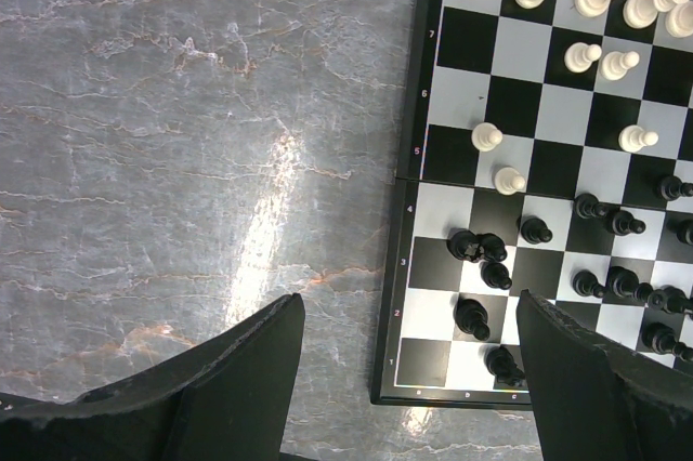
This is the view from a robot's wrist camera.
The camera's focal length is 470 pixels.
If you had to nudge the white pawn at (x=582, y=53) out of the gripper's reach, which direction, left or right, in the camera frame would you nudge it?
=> right
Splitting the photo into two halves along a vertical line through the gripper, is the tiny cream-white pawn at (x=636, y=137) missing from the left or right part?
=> left
